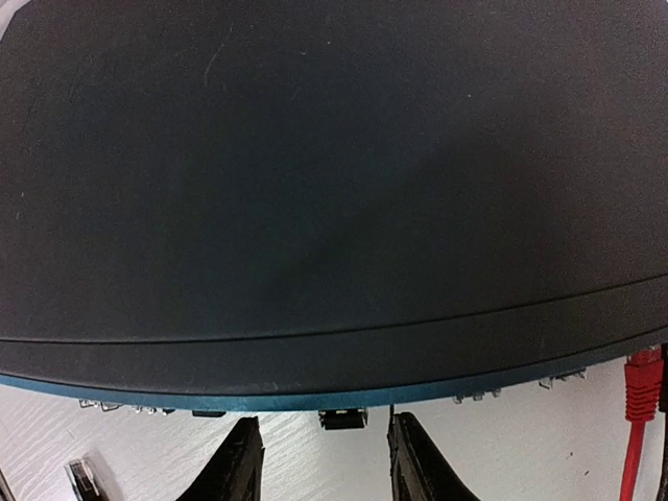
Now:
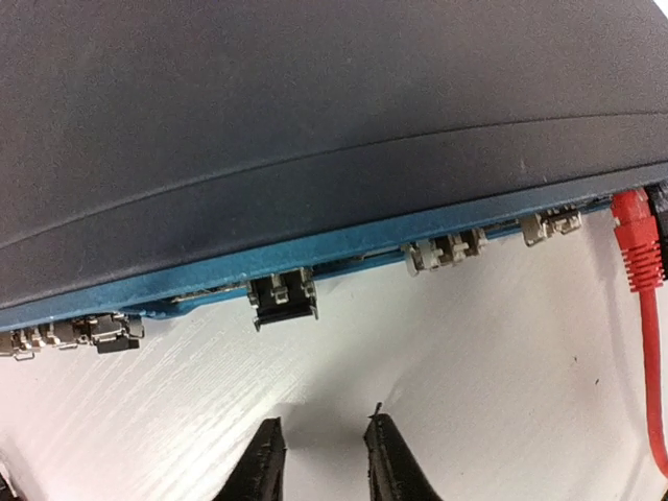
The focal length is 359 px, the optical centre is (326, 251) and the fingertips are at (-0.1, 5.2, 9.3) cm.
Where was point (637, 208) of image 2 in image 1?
[647, 355]
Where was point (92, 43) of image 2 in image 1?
[178, 154]
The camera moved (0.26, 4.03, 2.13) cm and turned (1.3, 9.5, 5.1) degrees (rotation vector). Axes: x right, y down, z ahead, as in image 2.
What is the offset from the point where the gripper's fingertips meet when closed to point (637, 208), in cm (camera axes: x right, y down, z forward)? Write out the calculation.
Match in image 1: (647, 355)
Lens distortion: too large to triangulate
Depth ≈ 7.9 cm
Right of the camera ≈ 9.3 cm
Down from the camera ≈ -1.3 cm
From the fingertips = (right, down, depth) - fingertips = (9.3, -1.3, 7.9) - (-0.1, 5.2, 9.3) = (9.4, -6.5, -1.4) cm
Between the fingers? no
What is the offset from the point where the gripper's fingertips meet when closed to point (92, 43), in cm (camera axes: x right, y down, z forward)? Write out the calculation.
Match in image 1: (178, 154)
Lens distortion: too large to triangulate
Depth ≈ 8.1 cm
Right of the camera ≈ -7.1 cm
Down from the camera ≈ -6.3 cm
From the fingertips = (right, down, depth) - fingertips = (-7.1, -6.3, 8.1) - (-0.1, 5.2, 9.3) = (-7.0, -11.5, -1.2) cm
Between the fingers? no
